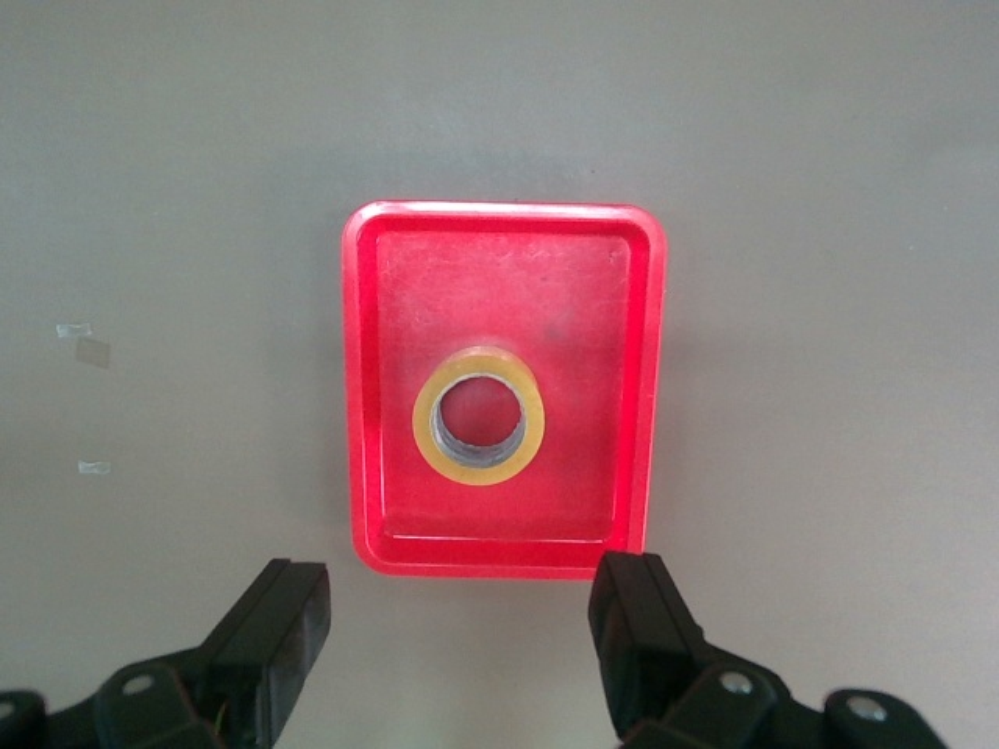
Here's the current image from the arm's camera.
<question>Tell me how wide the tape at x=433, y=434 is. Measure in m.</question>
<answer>roughly 0.113 m</answer>
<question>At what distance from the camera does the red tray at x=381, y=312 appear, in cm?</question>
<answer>roughly 53.1 cm</answer>
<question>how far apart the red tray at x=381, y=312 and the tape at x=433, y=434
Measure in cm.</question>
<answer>roughly 11.9 cm</answer>
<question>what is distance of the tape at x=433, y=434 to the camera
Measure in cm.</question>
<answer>roughly 50.1 cm</answer>
